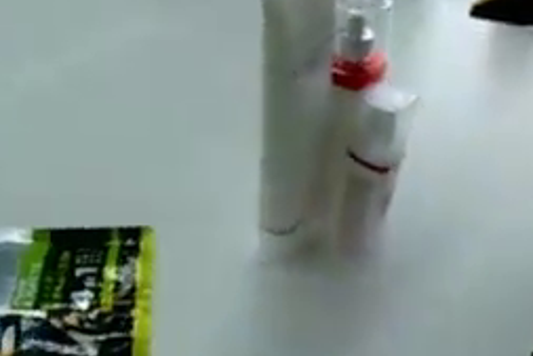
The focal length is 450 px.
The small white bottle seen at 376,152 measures 33 mm across.
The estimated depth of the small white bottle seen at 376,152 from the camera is 251 mm.
